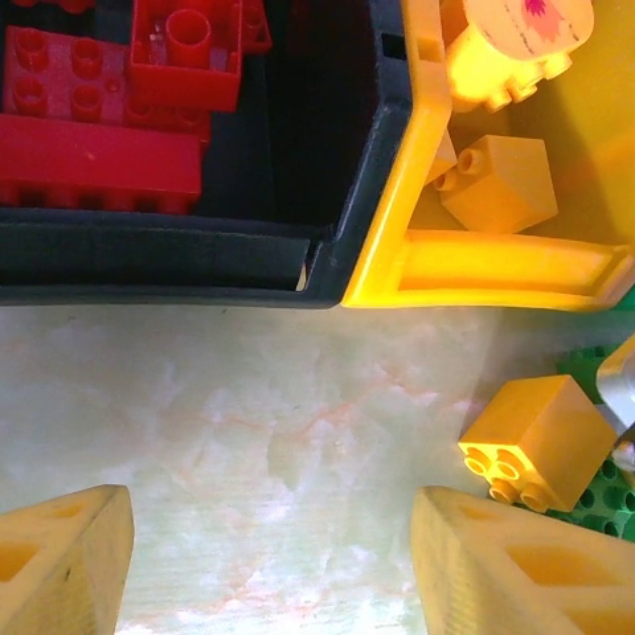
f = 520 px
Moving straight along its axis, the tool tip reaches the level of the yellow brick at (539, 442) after 2.8 inches.
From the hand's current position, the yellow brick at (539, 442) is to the right.
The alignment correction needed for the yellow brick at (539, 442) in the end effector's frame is 3.7 inches to the right and 2.2 inches down.
